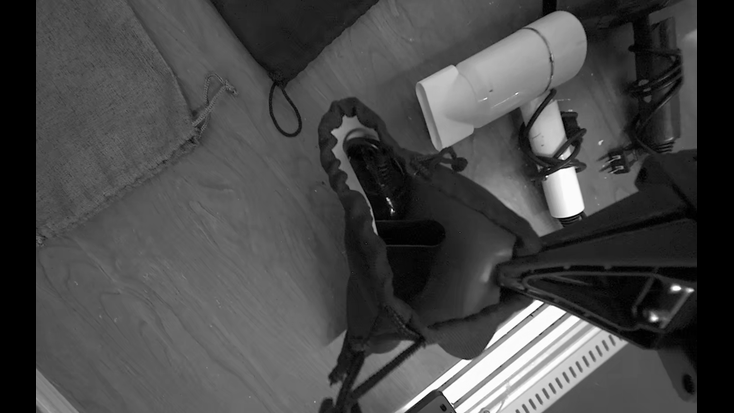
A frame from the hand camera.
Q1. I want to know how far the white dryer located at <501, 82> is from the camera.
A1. 31.2 centimetres

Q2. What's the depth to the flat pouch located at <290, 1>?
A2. 31.7 centimetres

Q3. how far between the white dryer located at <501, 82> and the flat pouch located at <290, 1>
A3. 22.0 centimetres

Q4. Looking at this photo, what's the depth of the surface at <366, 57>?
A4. 34.8 centimetres

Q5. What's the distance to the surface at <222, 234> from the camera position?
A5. 32.3 centimetres

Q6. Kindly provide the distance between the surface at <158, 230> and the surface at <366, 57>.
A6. 28.6 centimetres

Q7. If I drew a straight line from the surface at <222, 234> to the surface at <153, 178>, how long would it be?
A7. 8.9 centimetres

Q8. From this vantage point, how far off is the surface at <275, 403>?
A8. 34.0 centimetres

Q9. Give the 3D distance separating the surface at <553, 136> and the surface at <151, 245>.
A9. 44.2 centimetres

